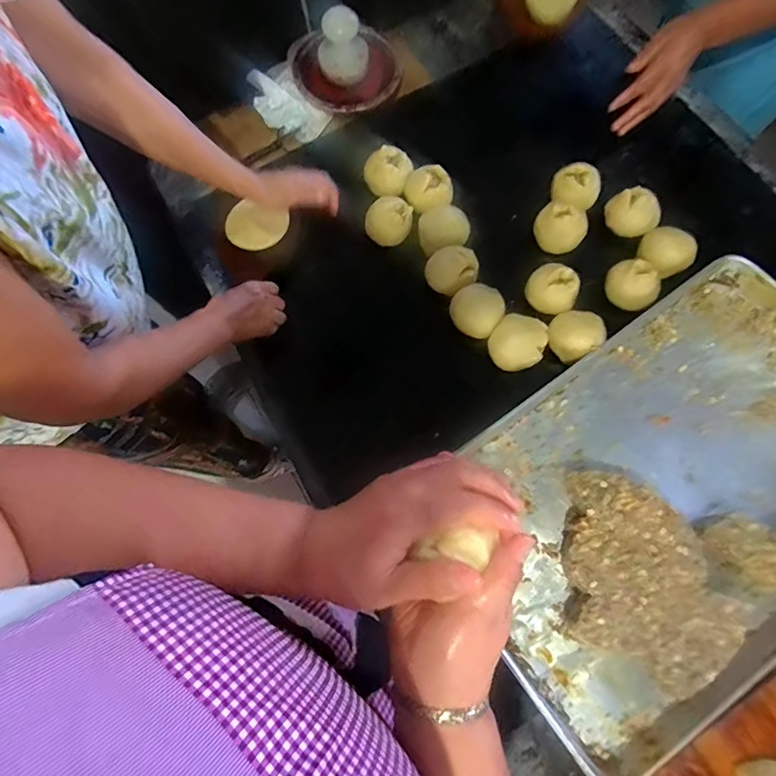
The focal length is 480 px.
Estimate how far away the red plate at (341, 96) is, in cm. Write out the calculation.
Endpoints: (291, 70), (399, 70)
Real size ≈ 18.8 cm
Size in pixels = 399 − 291 = 108 px
Distance from the camera = focal length × real size ÷ size in pixels = 480 × 18.8 ÷ 108 = 83.6 cm
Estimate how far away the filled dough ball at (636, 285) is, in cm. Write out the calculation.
Endpoints: (604, 285), (661, 285)
Real size ≈ 8.3 cm
Size in pixels = 661 − 604 = 57 px
Distance from the camera = focal length × real size ÷ size in pixels = 480 × 8.3 ÷ 57 = 69.9 cm
